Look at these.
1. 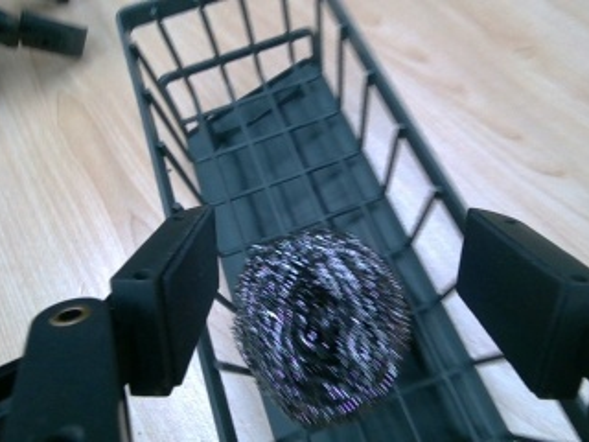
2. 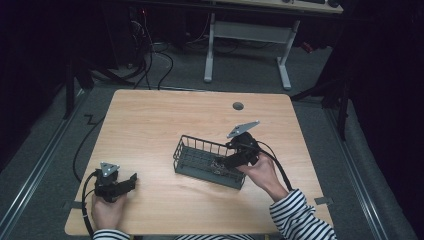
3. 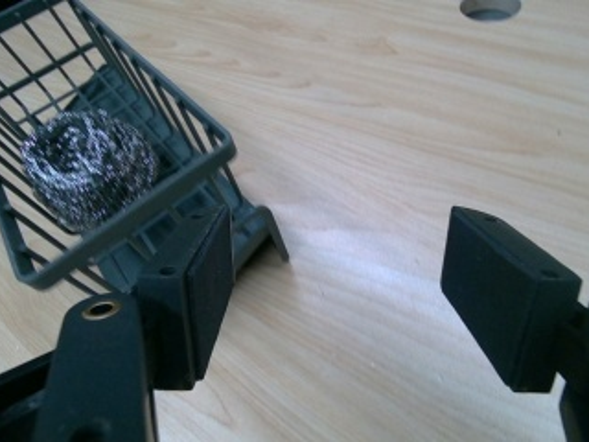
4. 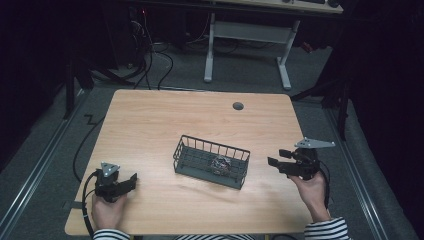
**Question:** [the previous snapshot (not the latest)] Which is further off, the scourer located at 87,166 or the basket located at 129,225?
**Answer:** The scourer

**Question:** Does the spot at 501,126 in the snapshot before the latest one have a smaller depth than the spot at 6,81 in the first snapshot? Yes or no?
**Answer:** Yes

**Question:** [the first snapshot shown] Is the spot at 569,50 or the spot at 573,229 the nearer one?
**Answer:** The spot at 573,229

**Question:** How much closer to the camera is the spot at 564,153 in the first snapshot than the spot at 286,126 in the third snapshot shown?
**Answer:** 2.7 in

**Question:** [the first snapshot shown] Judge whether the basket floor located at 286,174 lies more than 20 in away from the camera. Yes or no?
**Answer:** No

